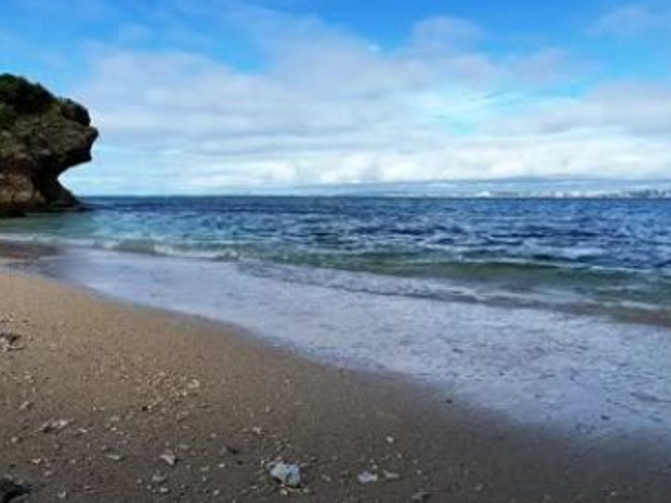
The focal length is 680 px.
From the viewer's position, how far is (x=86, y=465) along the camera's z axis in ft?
14.6

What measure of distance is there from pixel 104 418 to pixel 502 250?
59.7ft

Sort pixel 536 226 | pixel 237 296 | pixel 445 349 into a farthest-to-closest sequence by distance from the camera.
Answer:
pixel 536 226 → pixel 237 296 → pixel 445 349

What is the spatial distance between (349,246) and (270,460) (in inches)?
747

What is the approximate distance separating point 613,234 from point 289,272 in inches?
822

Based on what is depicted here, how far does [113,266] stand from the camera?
17060mm

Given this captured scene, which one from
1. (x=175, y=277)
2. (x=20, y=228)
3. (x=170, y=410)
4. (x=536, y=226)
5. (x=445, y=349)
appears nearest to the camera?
(x=170, y=410)

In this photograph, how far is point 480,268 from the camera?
17159 mm

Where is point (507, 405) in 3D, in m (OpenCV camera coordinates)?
(1.58, 1.42, 6.47)

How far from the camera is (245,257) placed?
2018 centimetres

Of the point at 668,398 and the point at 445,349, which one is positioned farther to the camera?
the point at 445,349

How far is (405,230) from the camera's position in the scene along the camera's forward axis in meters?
33.7

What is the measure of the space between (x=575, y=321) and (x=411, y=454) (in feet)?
21.9

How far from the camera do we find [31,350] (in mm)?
7375

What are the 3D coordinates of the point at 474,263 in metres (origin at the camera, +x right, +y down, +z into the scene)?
(3.62, 0.30, 18.07)

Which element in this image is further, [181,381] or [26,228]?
[26,228]

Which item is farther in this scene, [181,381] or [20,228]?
[20,228]

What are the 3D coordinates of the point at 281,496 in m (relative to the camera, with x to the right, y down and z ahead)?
(-0.34, 1.51, 4.23)

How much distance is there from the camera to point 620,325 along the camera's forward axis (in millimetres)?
10832

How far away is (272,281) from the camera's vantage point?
590 inches

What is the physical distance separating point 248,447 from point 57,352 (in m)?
3.41

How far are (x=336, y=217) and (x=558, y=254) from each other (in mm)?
31329

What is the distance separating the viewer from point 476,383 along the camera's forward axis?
23.6ft
